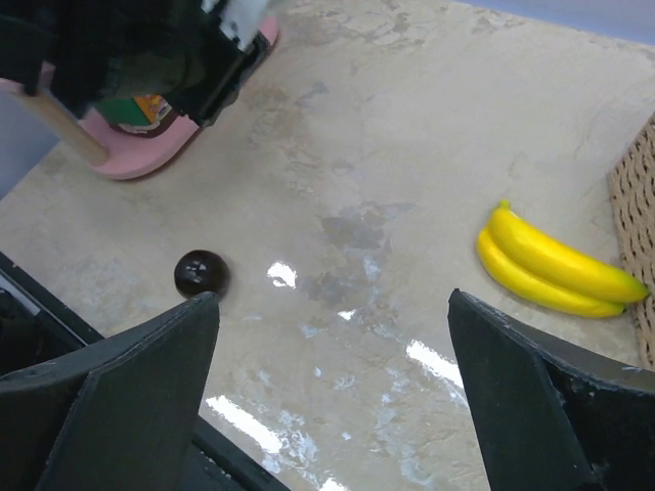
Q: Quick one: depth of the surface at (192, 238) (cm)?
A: 53.3 centimeters
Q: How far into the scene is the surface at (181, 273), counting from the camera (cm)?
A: 45.4 centimeters
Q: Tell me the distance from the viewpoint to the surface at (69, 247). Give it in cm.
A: 56.4 centimeters
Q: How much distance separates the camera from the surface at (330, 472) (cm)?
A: 39.2 centimeters
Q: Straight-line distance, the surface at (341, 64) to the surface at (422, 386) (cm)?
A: 48.1 centimeters
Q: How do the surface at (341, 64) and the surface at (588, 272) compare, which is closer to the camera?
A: The surface at (588, 272)
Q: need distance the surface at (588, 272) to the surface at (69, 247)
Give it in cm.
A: 64.4 centimeters
